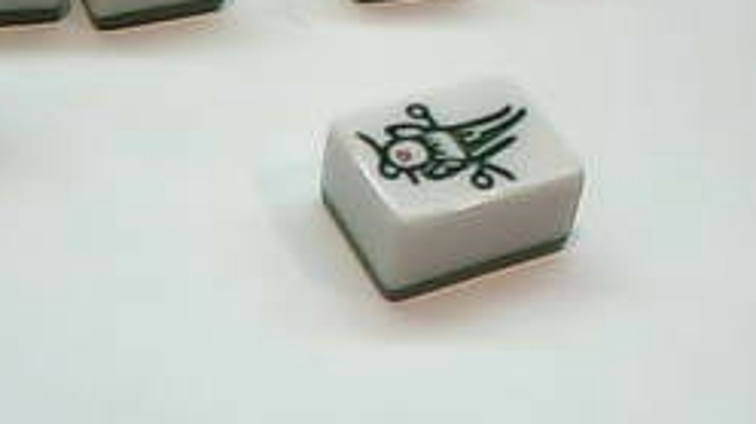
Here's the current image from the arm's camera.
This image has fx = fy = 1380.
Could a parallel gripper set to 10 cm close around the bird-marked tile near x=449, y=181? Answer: Yes
